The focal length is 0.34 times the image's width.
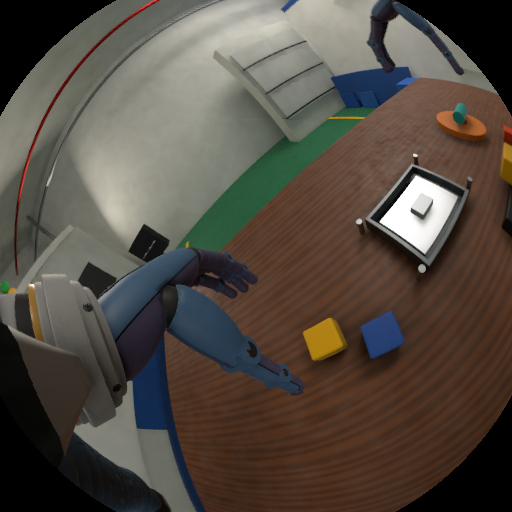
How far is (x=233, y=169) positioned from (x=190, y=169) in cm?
88.0

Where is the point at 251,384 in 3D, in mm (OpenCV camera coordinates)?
(-9, 252, 281)

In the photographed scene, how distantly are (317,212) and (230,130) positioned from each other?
11.198 feet

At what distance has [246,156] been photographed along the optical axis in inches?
126.78

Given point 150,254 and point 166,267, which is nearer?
point 166,267

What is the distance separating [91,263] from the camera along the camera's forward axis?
1827mm

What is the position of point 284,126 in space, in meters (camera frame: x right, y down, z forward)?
(0.497, -2.257, 2.459)

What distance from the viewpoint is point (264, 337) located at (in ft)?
1.063

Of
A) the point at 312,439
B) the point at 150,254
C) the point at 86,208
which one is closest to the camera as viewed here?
the point at 312,439

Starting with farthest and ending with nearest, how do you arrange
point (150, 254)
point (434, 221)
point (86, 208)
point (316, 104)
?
point (86, 208)
point (316, 104)
point (150, 254)
point (434, 221)

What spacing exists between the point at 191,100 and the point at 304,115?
2.082 meters

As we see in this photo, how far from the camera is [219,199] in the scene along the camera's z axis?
3.479 m

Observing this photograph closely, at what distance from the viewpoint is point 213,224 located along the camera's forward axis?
2992 millimetres

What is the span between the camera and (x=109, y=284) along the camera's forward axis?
192.3 cm

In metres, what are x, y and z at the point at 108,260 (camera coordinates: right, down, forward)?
(-2.426, 0.074, 2.177)

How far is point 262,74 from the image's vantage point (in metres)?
1.671

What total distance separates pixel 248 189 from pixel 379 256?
9.186 feet

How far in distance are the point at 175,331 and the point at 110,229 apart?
436.5 cm

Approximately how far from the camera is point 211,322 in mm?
82

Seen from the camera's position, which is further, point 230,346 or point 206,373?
point 206,373

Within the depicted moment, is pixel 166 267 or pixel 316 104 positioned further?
pixel 316 104

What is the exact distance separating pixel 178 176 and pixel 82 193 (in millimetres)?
2280

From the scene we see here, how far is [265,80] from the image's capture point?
1.750 metres
